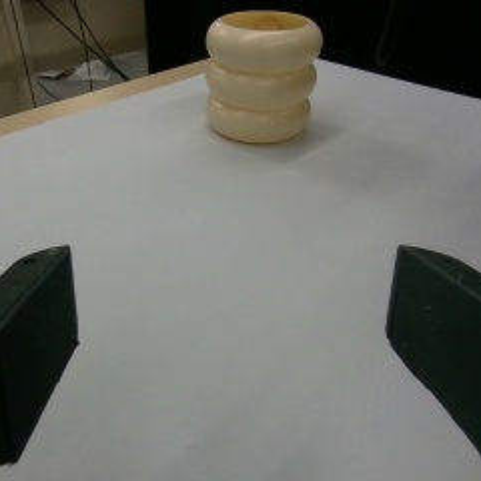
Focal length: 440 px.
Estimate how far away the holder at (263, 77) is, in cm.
39.6
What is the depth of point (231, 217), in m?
0.323
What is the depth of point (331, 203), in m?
0.338
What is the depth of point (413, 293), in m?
0.093
